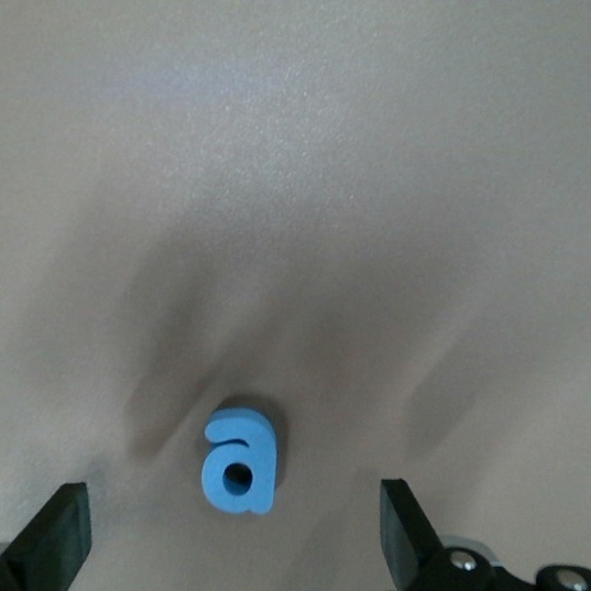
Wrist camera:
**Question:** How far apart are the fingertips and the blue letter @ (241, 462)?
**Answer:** About 9 mm straight-line.

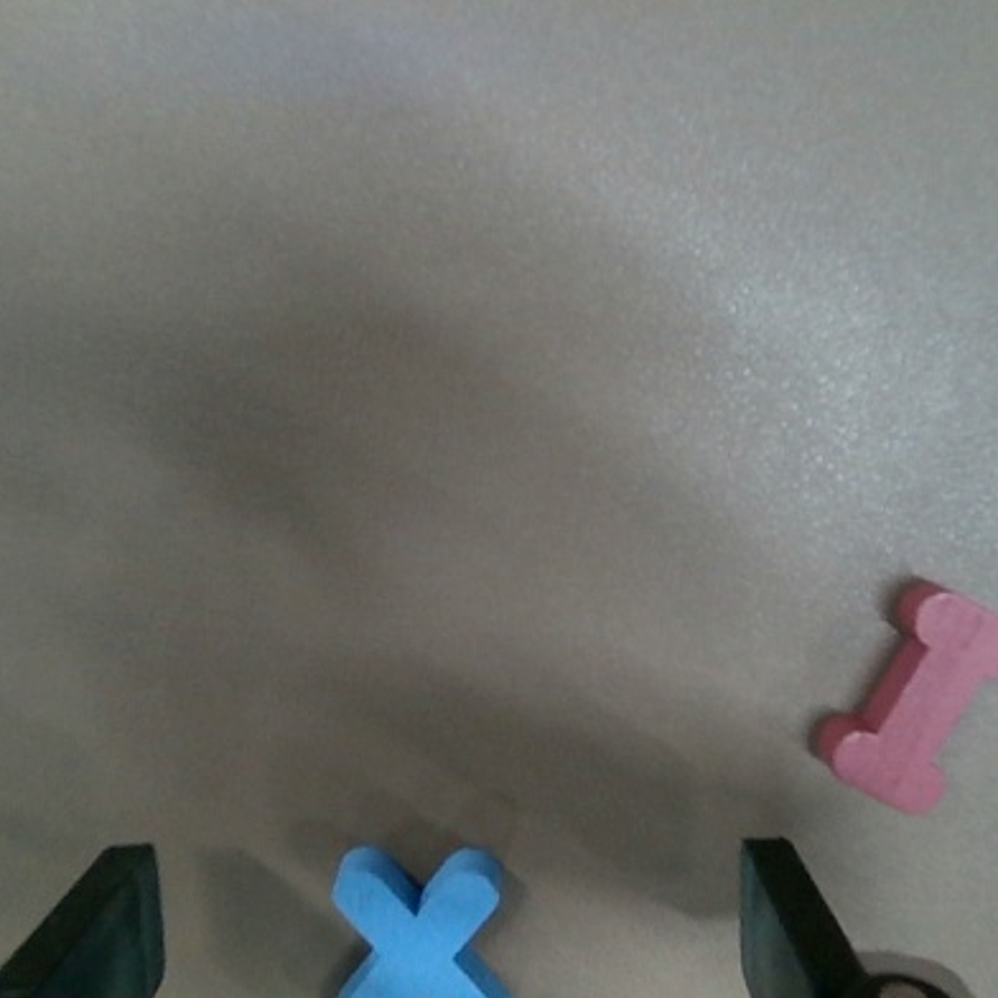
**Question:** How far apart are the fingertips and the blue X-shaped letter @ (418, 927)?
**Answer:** About 16 mm straight-line.

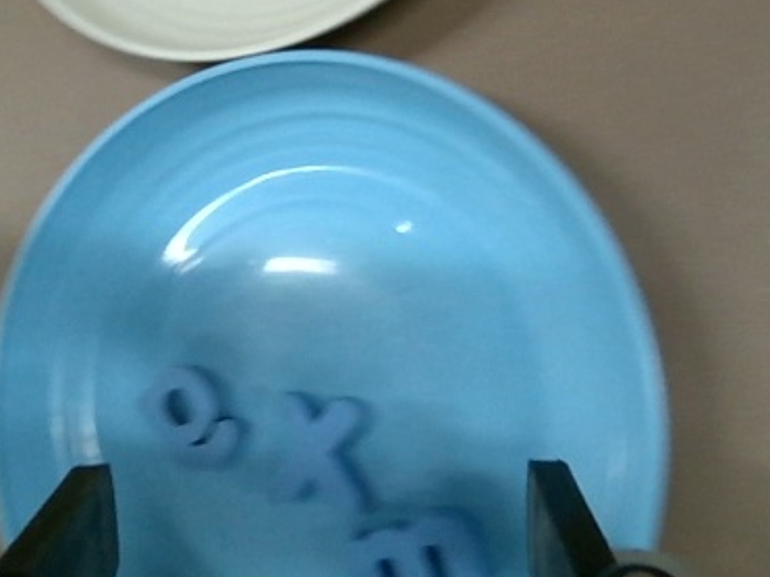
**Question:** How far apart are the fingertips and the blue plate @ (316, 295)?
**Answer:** About 78 mm straight-line.

